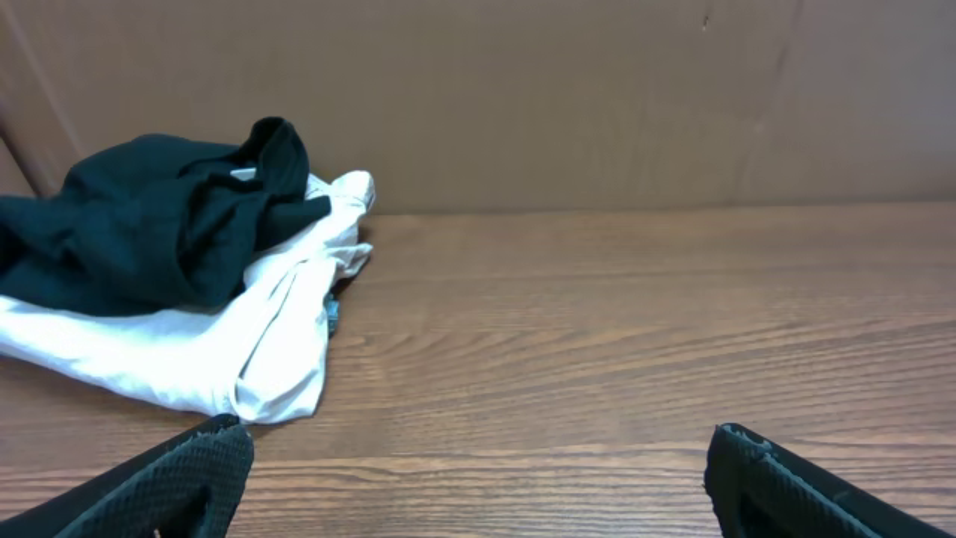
- remaining TCP advance to the black cloth @ column 138, row 244?
- 22 cm
- How far apart sideways are the gripper tips and the black cloth @ column 138, row 244, and in what direction?
- left 22 cm
